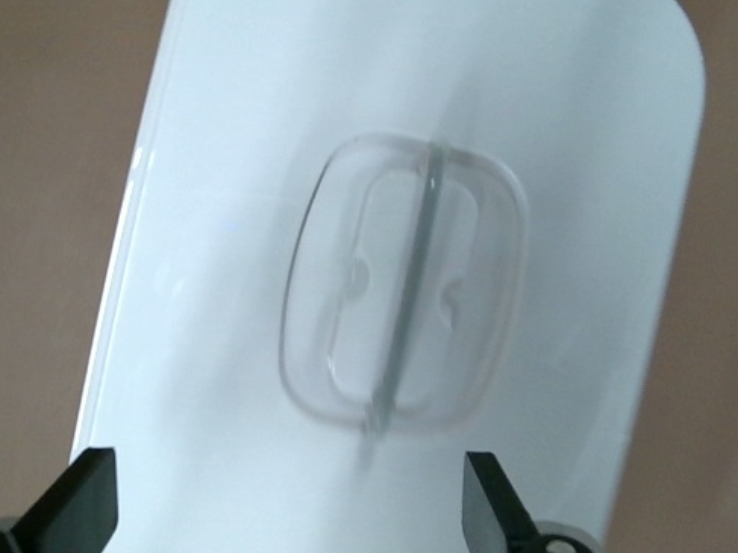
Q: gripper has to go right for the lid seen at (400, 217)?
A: Yes
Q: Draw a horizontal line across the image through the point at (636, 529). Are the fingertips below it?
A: No
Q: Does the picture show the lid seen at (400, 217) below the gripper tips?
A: No
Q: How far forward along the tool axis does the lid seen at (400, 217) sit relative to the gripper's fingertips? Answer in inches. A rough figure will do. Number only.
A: 4
